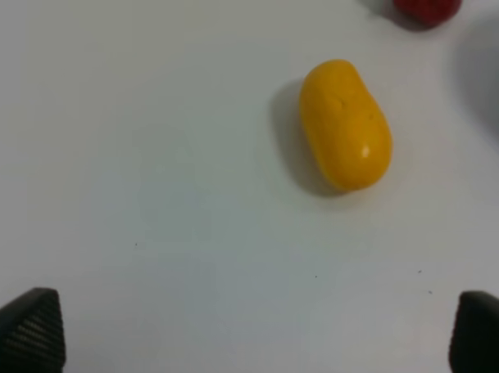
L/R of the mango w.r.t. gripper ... right
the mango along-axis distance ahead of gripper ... 10 in
